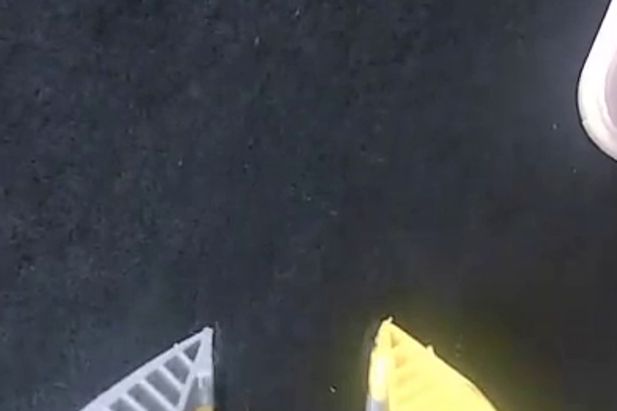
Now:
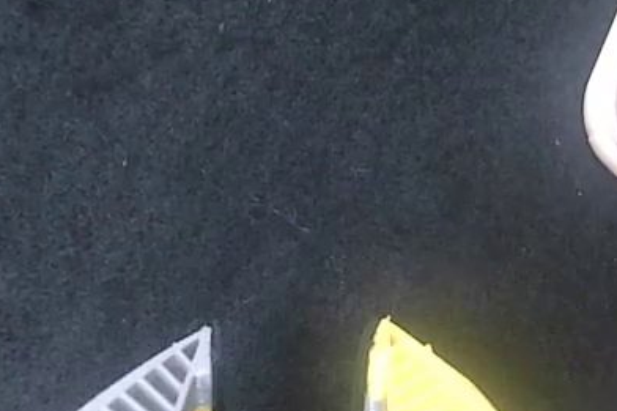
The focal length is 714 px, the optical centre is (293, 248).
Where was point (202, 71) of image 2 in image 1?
[241, 80]
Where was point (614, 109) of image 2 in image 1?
[604, 95]
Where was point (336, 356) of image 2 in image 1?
[362, 319]
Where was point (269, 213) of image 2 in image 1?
[302, 200]
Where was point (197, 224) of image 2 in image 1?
[242, 211]
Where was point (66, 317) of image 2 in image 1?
[139, 292]
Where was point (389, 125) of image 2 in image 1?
[404, 118]
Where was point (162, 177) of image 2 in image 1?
[212, 173]
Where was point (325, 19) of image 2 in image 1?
[345, 27]
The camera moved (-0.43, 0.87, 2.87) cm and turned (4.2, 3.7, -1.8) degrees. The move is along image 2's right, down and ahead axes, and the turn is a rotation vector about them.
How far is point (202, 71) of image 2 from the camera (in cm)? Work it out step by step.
In image 1: (241, 80)
Lens distortion: small
Without the rotation = (241, 80) rotated by (-4.2, -3.7, 1.8) degrees = (200, 131)
Disparity in y = 131 − 71 = 60 px
Pixels from centre = 131 − 248 = -117 px
Depth = (focal length × move down − pixels from centre × move ahead) ÷ disparity = (714 × 0.87 − (-117) × 2.87) ÷ 60 = (621.18 − (-335.79)) ÷ 60 = 956.97 ÷ 60 = 15.9 cm
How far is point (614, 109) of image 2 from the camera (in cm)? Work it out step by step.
In image 1: (604, 95)
Lens distortion: small
Without the rotation = (604, 95) rotated by (-4.2, -3.7, 1.8) degrees = (551, 161)
Disparity in x = 551 − 614 = -63 px
Pixels from centre = 551 − 293 = 258 px
Depth = (focal length × move right − pixels from centre × move ahead) ÷ disparity = (714 × (-0.43) − 258 × 2.87) ÷ (-63) = (-307.02 − 740.46) ÷ (-63) = -1047.48 ÷ (-63) = 16.6 cm
